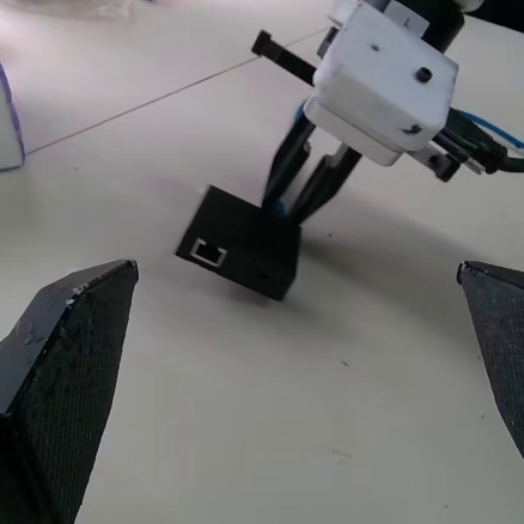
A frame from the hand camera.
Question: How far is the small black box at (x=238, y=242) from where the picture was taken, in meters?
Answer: Approximately 0.202 m

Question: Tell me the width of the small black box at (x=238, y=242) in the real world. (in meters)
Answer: Approximately 0.048 m

